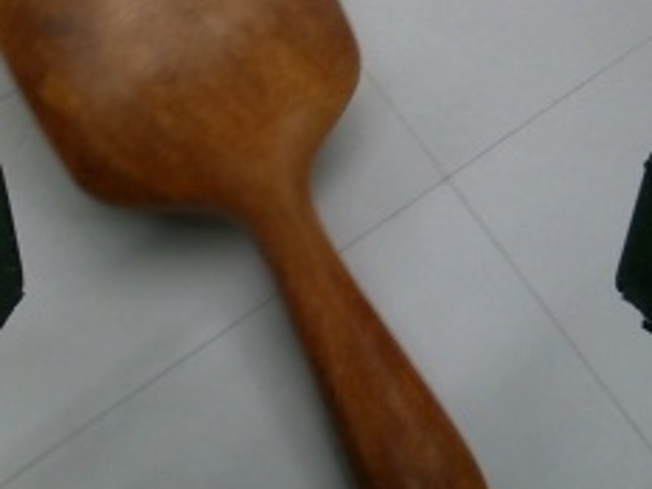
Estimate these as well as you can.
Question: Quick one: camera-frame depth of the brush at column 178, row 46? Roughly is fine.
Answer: 0.14 metres

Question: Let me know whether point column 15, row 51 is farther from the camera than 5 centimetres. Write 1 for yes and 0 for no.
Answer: 1

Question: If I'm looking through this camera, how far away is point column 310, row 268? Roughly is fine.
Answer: 0.15 metres

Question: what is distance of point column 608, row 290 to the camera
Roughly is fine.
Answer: 0.19 metres

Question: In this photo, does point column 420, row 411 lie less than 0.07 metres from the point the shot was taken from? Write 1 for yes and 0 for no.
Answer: 0

